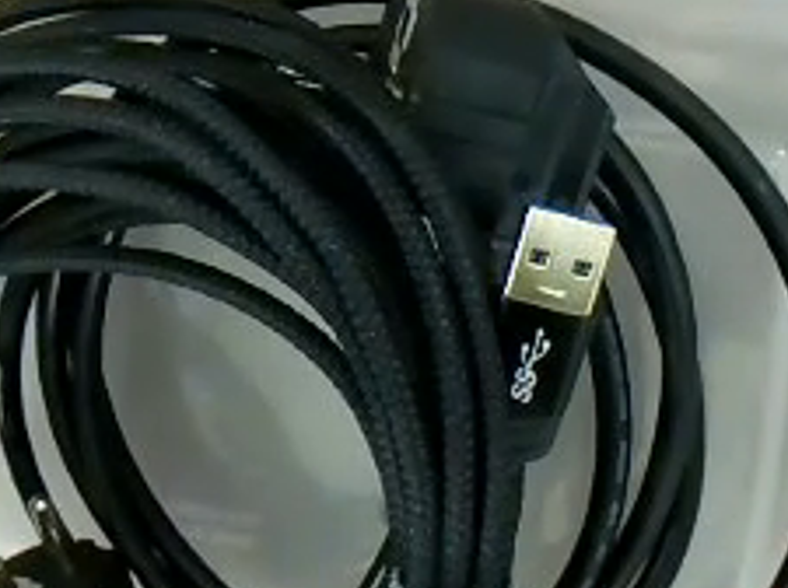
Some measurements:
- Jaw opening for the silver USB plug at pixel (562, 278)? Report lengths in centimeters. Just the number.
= 1.4
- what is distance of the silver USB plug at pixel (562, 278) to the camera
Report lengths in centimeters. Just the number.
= 18.4
